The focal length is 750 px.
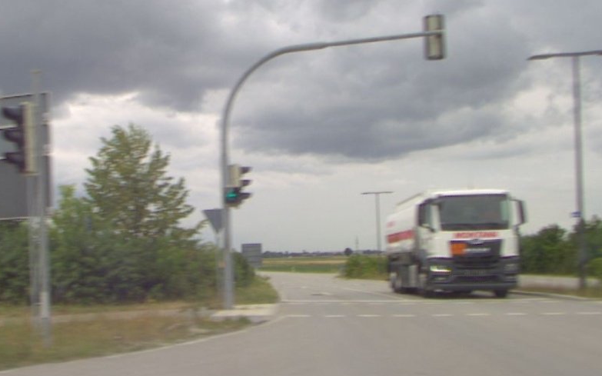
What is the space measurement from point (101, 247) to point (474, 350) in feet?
40.4

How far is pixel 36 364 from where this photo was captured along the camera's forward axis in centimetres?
891

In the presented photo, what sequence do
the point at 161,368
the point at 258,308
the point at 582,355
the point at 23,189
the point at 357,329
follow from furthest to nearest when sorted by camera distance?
the point at 258,308 > the point at 357,329 > the point at 23,189 > the point at 582,355 > the point at 161,368

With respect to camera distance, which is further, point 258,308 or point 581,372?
point 258,308

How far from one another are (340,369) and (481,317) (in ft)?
24.9

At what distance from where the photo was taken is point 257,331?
1274 centimetres

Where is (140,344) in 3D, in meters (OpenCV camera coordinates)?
(-2.43, 2.27, 11.13)

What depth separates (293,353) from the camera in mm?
10007

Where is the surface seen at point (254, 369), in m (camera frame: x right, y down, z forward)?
(-0.54, 2.01, 8.66)

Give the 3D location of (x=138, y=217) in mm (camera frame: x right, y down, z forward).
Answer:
(-5169, 857, 23633)

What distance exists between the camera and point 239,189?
1766 centimetres

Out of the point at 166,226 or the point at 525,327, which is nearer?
the point at 525,327

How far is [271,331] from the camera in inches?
502

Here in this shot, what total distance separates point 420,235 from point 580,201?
4.45 meters

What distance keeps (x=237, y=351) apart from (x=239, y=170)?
27.4ft

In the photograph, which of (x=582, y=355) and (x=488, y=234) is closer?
(x=582, y=355)

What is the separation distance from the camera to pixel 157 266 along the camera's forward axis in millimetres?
21179

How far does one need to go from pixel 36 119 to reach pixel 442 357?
615 cm

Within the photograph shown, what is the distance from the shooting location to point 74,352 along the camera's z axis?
963cm

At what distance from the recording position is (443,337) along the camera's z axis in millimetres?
11864

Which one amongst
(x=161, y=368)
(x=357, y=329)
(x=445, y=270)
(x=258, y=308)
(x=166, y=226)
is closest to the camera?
(x=161, y=368)

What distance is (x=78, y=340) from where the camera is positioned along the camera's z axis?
32.5ft

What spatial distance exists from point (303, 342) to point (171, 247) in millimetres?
13086
